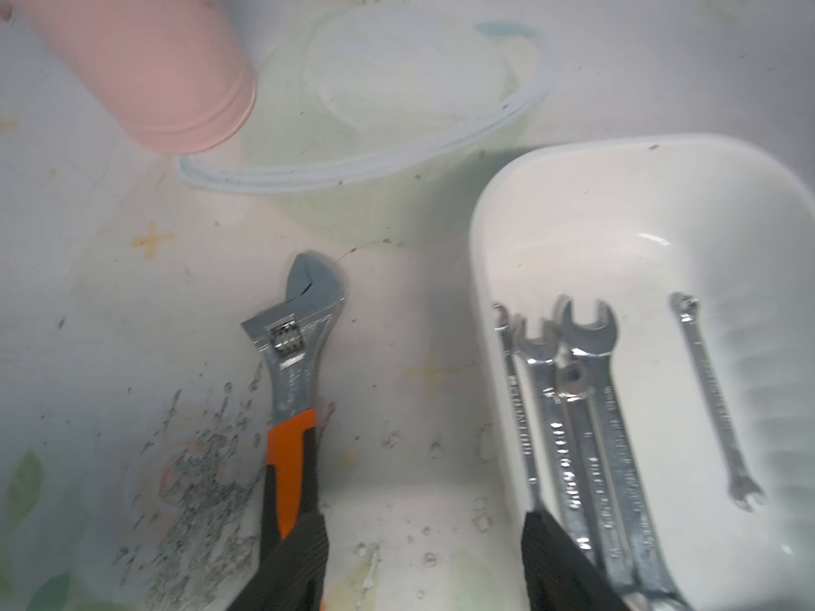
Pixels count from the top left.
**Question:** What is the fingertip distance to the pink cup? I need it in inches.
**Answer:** 9.2 in

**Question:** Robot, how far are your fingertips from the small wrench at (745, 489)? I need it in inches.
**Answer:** 7.9 in

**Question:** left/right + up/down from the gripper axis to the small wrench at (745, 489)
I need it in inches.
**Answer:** 6.8 in right and 3.0 in down

